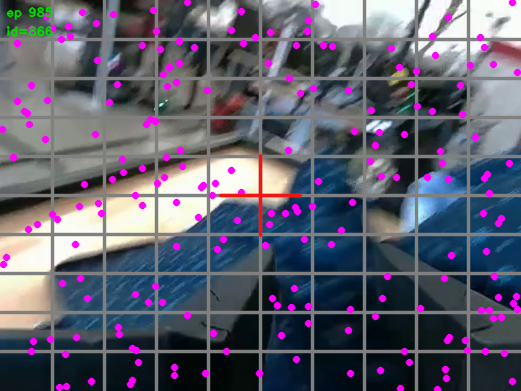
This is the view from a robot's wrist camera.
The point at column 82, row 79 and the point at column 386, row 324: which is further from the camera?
point at column 82, row 79
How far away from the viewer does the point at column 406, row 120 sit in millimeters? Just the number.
550
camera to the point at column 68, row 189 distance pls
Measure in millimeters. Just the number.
423
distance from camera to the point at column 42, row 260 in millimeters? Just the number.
317
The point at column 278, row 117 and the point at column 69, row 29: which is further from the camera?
point at column 69, row 29
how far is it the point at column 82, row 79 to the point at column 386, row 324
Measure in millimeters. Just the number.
4218
